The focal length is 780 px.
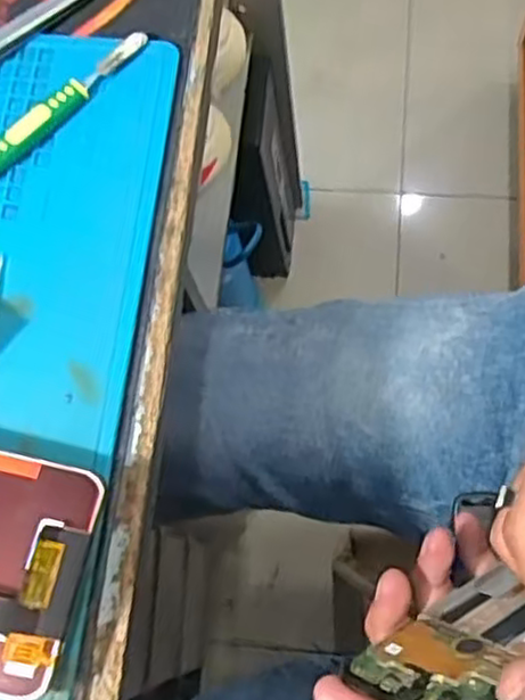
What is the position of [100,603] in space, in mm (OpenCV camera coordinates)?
(-54, 85, 271)

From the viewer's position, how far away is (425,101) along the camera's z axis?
1072 millimetres

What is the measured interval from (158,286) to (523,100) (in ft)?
2.775

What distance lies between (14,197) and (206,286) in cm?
32.6

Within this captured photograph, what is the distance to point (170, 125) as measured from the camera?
0.319 meters

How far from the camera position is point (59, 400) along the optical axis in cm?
28.6

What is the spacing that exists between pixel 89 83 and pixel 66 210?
0.056m

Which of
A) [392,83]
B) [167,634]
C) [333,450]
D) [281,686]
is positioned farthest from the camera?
[392,83]

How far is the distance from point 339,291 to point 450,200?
0.207 m

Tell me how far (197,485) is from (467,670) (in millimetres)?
225

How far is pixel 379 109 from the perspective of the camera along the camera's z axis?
1179 mm

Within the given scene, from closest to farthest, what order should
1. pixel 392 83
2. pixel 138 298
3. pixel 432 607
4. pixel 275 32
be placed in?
pixel 138 298
pixel 432 607
pixel 275 32
pixel 392 83

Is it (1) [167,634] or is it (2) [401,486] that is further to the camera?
(1) [167,634]

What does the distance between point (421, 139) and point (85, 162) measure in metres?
0.838

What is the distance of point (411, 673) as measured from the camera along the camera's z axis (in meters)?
0.293

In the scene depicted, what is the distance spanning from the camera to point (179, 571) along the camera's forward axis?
92.5cm

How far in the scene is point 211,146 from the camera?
610 millimetres

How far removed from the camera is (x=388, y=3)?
3.732 feet

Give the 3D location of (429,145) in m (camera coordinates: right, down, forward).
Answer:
(0.235, -0.287, 1.068)

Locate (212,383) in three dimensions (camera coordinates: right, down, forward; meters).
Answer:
(-0.028, 0.018, 0.455)

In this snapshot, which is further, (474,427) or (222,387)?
(222,387)

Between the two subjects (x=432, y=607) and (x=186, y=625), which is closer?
(x=432, y=607)

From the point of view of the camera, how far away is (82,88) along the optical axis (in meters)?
0.315
